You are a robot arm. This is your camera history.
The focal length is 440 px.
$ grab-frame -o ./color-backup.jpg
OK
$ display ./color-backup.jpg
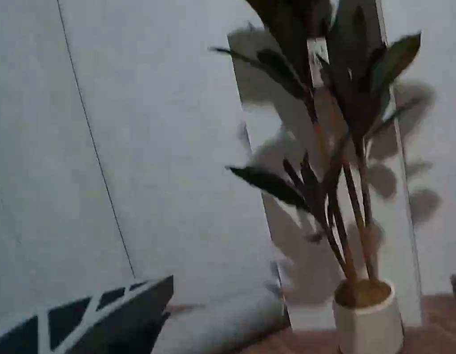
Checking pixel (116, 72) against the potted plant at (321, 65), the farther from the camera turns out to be pixel (116, 72).
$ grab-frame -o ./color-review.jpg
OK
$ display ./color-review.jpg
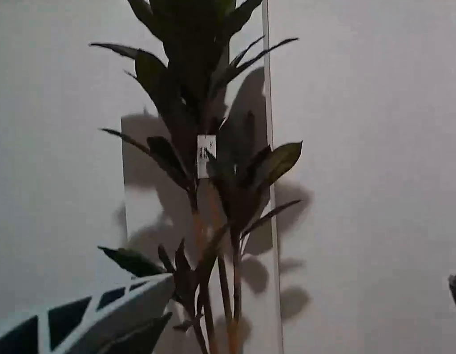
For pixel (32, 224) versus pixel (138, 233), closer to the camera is pixel (138, 233).
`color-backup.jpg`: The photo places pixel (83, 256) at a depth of 1.95 m.
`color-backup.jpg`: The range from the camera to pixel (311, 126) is 1.39 m.
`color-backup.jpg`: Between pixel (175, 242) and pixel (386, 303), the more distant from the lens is pixel (175, 242).
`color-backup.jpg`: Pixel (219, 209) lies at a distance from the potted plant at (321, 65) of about 0.85 m.
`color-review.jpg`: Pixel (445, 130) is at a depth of 1.52 m.
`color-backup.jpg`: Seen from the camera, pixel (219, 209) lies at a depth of 1.83 m.
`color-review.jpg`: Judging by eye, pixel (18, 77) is 1.76 m from the camera.
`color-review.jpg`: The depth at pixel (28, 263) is 1.81 m.
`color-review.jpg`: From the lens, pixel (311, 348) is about 1.68 m away.
